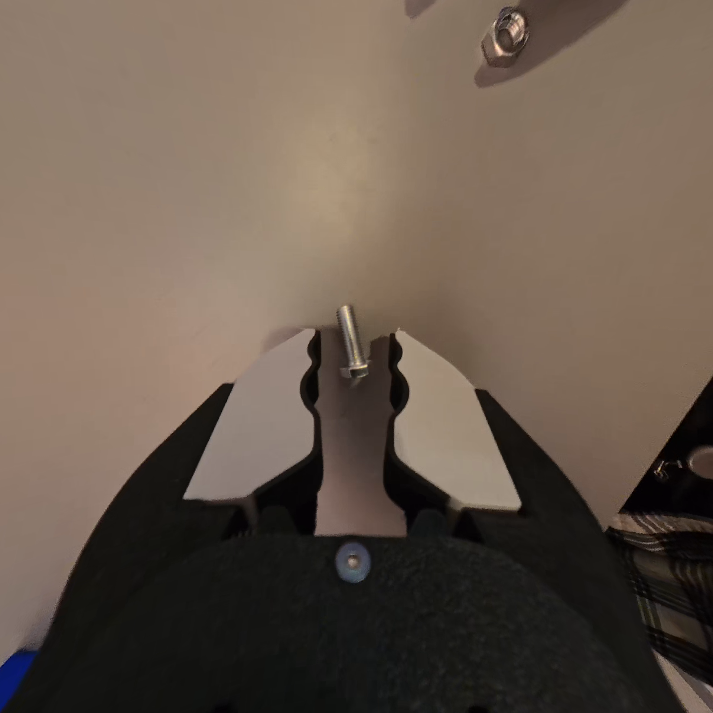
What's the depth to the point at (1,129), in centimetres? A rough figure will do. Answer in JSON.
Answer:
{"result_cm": 13}
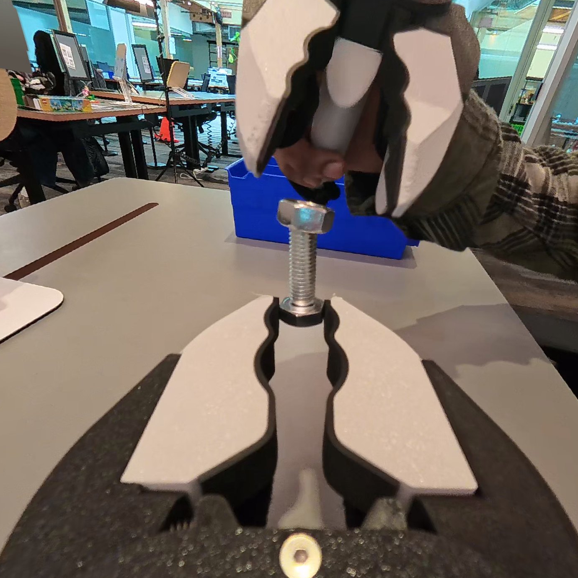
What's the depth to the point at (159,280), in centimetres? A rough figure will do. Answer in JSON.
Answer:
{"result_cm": 42}
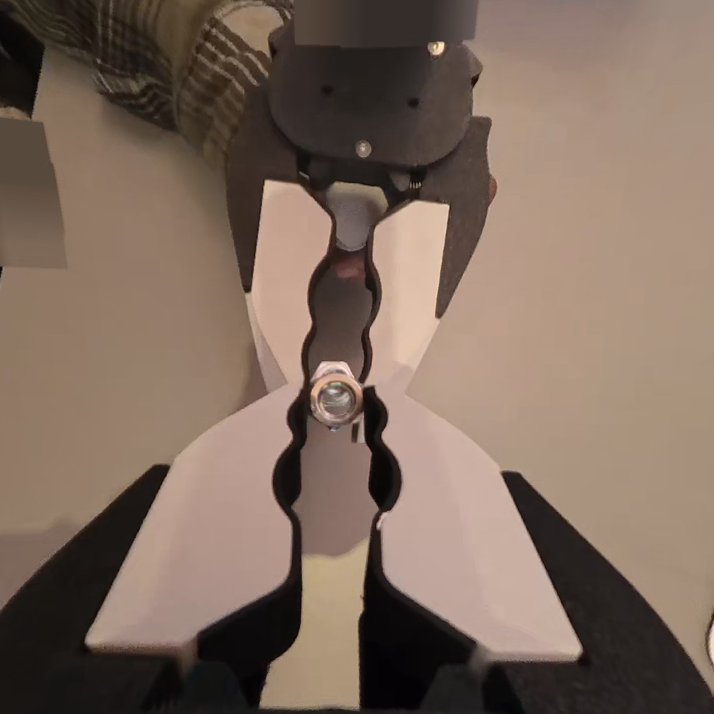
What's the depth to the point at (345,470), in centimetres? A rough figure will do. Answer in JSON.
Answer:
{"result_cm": 30}
